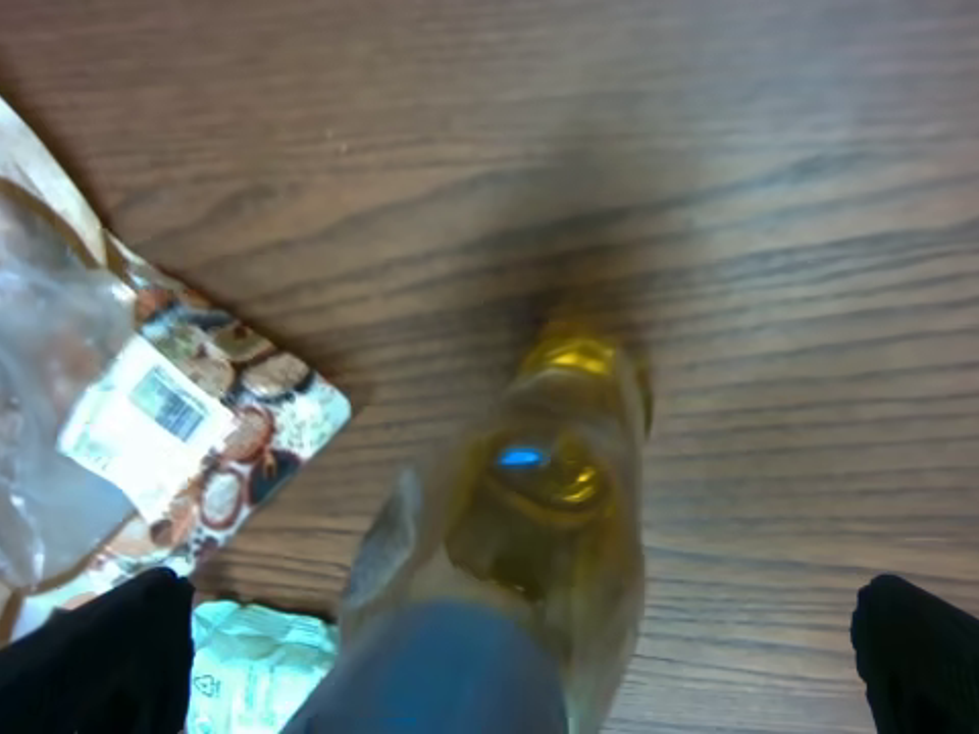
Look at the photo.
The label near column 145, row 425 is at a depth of 20 cm.
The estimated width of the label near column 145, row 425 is 4 cm.
